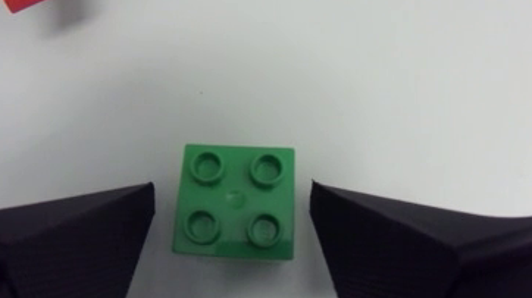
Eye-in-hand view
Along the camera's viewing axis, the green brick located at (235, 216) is 8.5cm out.
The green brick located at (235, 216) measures 3.1cm across.
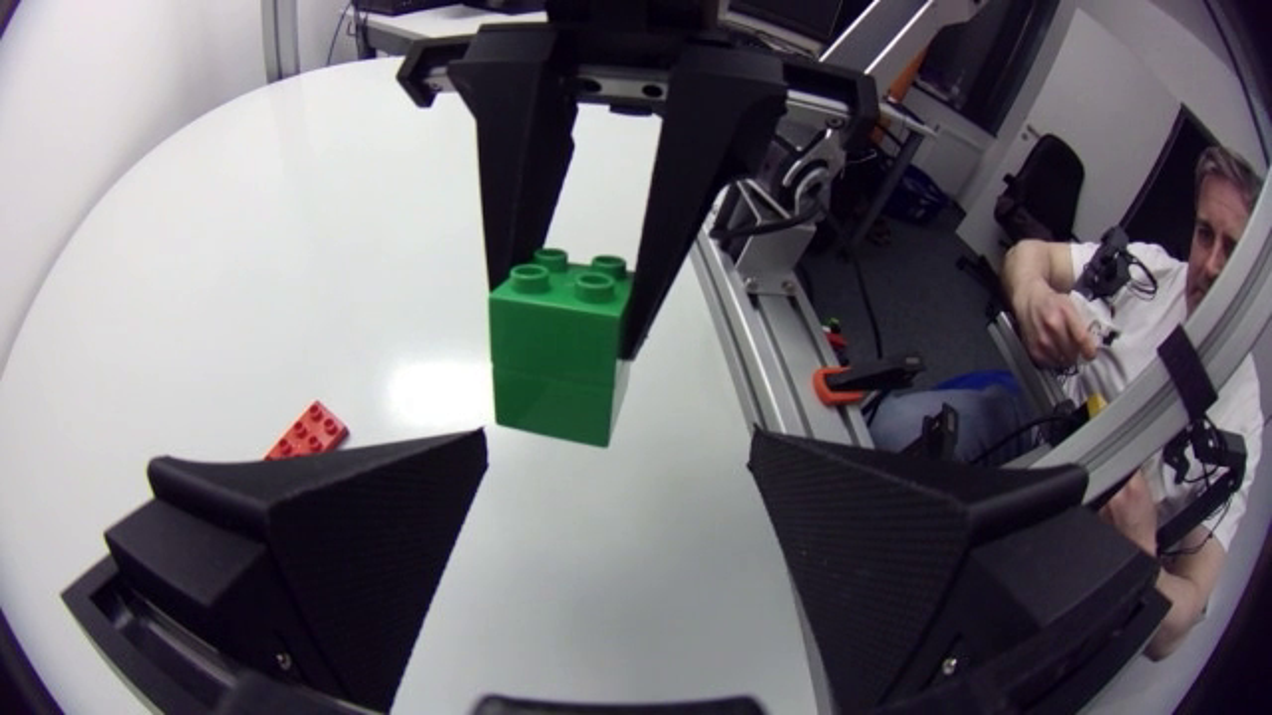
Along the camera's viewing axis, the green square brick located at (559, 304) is 9.7cm out.
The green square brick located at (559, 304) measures 3.0cm across.
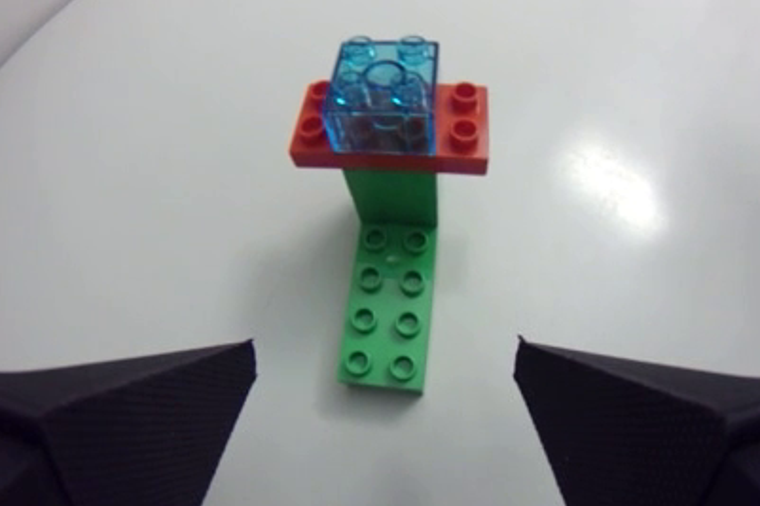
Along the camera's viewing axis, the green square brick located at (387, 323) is 15.7cm out.
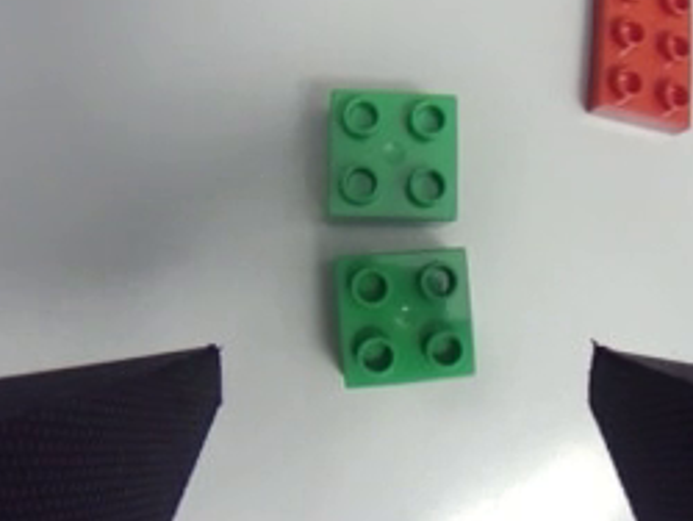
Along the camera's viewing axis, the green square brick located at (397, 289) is 14.6cm out.
